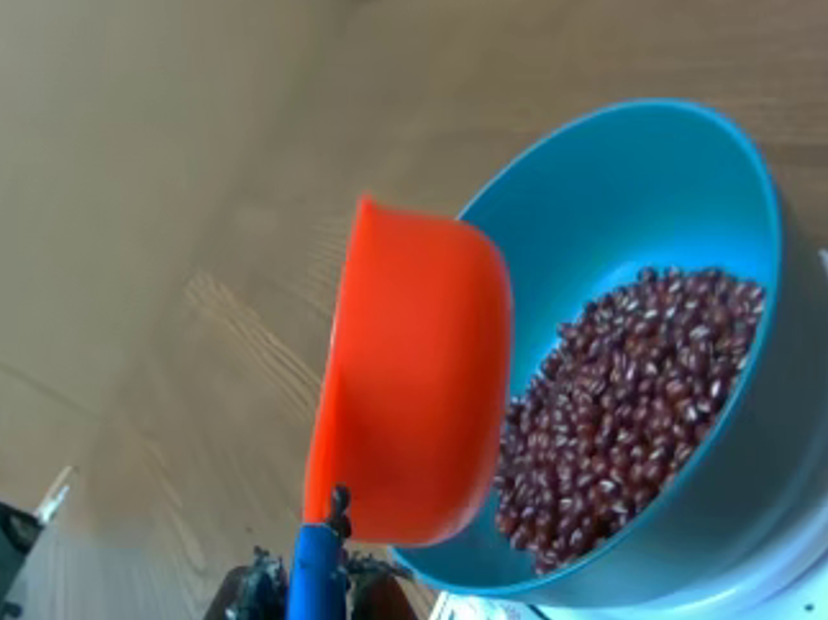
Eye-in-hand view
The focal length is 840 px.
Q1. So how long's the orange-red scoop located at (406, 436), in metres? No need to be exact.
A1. 0.06

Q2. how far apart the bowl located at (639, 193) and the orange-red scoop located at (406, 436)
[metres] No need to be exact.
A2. 0.20

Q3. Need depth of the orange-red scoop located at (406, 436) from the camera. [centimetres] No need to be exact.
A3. 14

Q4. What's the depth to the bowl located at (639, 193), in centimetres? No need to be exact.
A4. 30

